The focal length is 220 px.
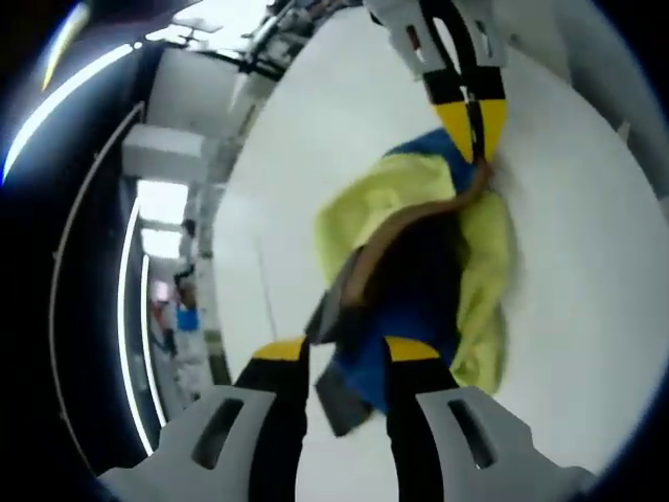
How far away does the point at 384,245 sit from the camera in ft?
0.416

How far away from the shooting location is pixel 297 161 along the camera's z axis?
39.2 centimetres

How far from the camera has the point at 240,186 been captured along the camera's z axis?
2.272 feet

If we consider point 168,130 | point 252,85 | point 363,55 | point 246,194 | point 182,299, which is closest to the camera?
point 363,55

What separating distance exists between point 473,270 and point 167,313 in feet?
20.672

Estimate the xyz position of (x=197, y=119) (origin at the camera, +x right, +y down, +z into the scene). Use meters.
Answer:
(-3.111, -2.678, 3.408)

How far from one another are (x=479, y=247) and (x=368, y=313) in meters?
0.096

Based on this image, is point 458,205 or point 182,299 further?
point 182,299

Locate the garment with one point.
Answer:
[418, 199]

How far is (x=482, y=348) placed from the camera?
12.2 cm

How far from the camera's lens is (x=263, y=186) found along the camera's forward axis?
511mm

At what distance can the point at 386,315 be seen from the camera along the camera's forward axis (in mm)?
154

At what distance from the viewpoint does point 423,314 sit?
0.136 meters

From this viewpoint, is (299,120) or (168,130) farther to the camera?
(168,130)

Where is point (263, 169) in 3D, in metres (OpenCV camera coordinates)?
(-0.206, -0.197, 0.531)

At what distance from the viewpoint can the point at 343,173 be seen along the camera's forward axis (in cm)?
28.8

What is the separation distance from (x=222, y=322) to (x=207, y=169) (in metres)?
2.916

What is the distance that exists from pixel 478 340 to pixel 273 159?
52.5 cm
